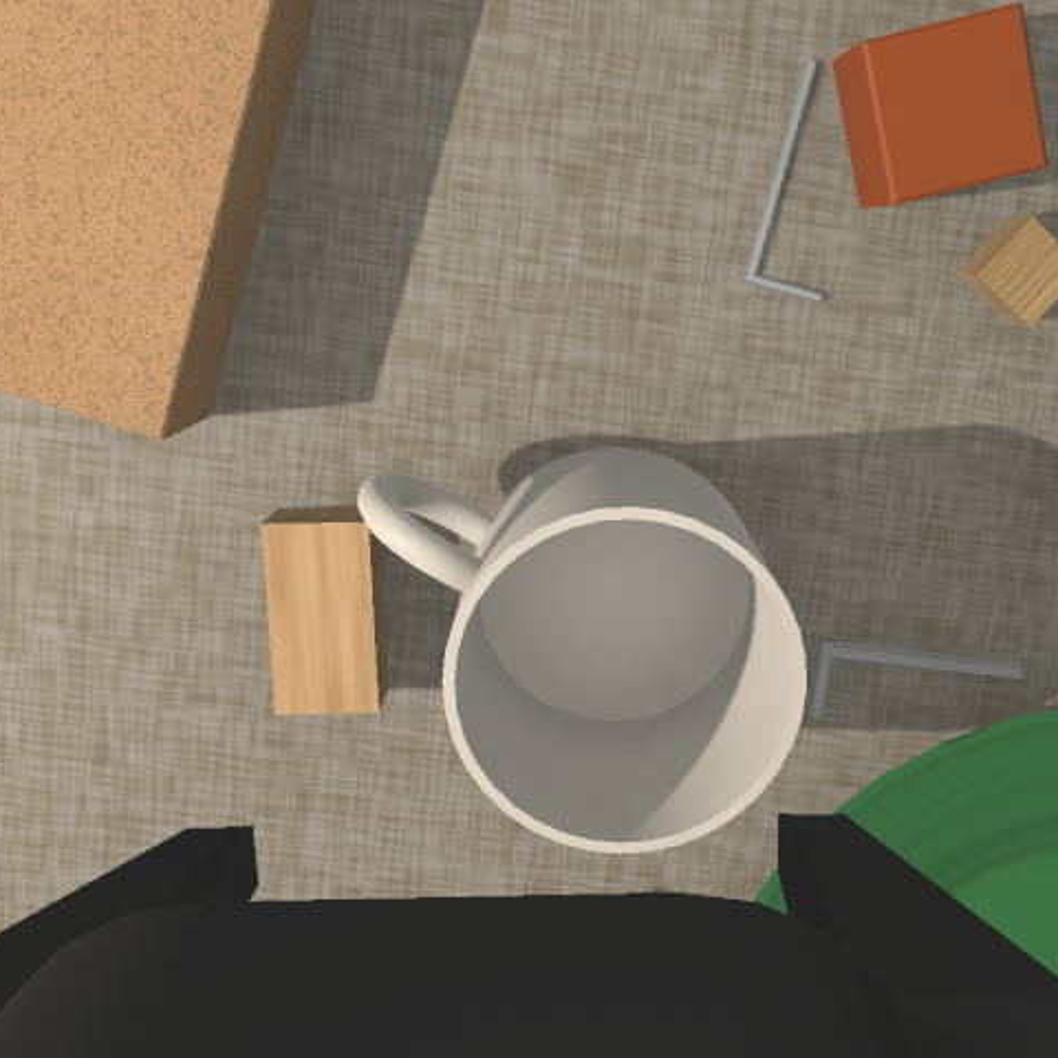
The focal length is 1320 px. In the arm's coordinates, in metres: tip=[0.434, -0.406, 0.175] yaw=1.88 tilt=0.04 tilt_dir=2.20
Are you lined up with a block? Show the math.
Block: at (325, 611)
Going straight down, the gripper lands at: (548, 500)
Gap right in the image ≈ -0.067 m
Gap up in the image ≈ -0.028 m
Image right, in the arm's axes = (cos(yaw), sin(yaw)) = (cos(1.88), sin(1.88)) = (-0.304, 0.953)
Image up, in the arm's axes = (-sin(yaw), cos(yaw)) = (-0.953, -0.304)
Move = gap right * image right + gap up * image up = -0.067 * (-0.304, 0.953) + (-0.028) * (-0.953, -0.304) = (0.047, -0.055) m
Goal = tip + move = (0.434, -0.406) + (0.047, -0.055) = (0.481, -0.461) m
Distance to move = sqrt(0.047^2 + (-0.055)^2) = 0.072 m
Lined up (within 0.02 m)? 0.072 >= 0.02, so no
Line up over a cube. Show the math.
Cube: at (1021, 270)
Going straight down, the gripper lands at: (548, 500)
Gap right in the image ≈ 0.139 m
Gap up in the image ≈ 0.066 m
Image right, in the arm's axes = (cos(yaw), sin(yaw)) = (cos(1.88), sin(1.88)) = (-0.304, 0.953)
Image up, in the arm's axes = (-sin(yaw), cos(yaw)) = (-0.953, -0.304)
Move = gap right * image right + gap up * image up = 0.139 * (-0.304, 0.953) + 0.066 * (-0.953, -0.304) = (-0.105, 0.112) m
Goal = tip + move = (0.434, -0.406) + (-0.105, 0.112) = (0.329, -0.294) m
Distance to move = sqrt((-0.105)^2 + 0.112^2) = 0.154 m
Already lined up (within 0.02 m)? 0.154 >= 0.02, so no
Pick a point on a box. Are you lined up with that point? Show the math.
Box: at (87, 199)
Going straight down, the gripper lands at: (548, 500)
Gap right in the image ≈ -0.114 m
Gap up in the image ≈ 0.091 m
Image right, in the arm's axes = (cos(yaw), sin(yaw)) = (cos(1.88), sin(1.88)) = (-0.304, 0.953)
Image up, in the arm's axes = (-sin(yaw), cos(yaw)) = (-0.953, -0.304)
Move = gap right * image right + gap up * image up = -0.114 * (-0.304, 0.953) + 0.091 * (-0.953, -0.304) = (-0.052, -0.136) m
Goal = tip + move = (0.434, -0.406) + (-0.052, -0.136) = (0.382, -0.542) m
Distance to move = sqrt((-0.052)^2 + (-0.136)^2) = 0.146 m
Lined up (within 0.02 m)? 0.146 >= 0.02, so no
